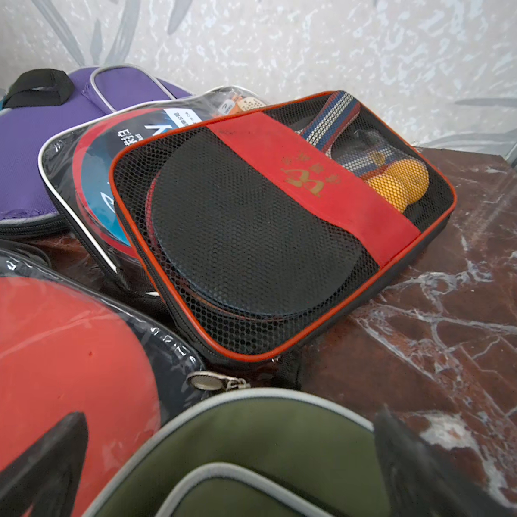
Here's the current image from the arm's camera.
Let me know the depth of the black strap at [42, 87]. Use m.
0.280 metres
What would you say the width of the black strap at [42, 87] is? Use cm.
3.6 centimetres
